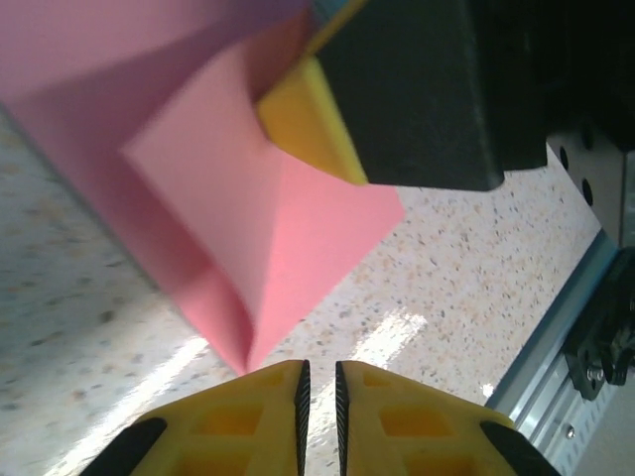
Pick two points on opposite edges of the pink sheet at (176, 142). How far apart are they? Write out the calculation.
True size ≈ 8.9 cm
Edges: (98, 211), (309, 28)
Size in the image = √((309 − 98)² + (211 − 28)²) = 279 px
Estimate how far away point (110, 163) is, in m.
0.107
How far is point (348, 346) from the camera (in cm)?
16.5
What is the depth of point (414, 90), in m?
0.085
